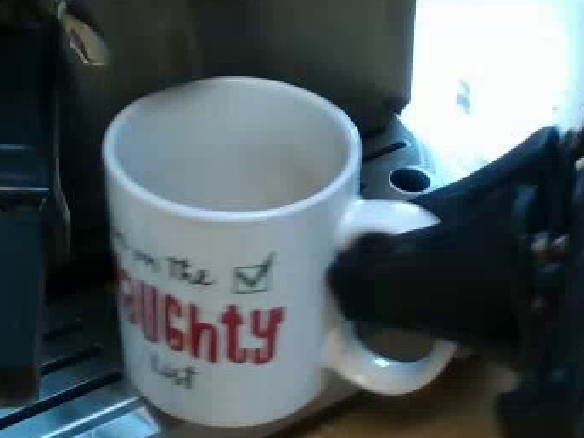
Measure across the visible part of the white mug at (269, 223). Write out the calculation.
True size ≈ 11.4 cm
Opposite edges: (249, 80), (297, 409)
Apparent size = √((297 − 249)² + (409 − 80)²) = 332 px
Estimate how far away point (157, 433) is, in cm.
36.4
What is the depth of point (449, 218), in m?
0.308
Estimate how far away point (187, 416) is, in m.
0.357
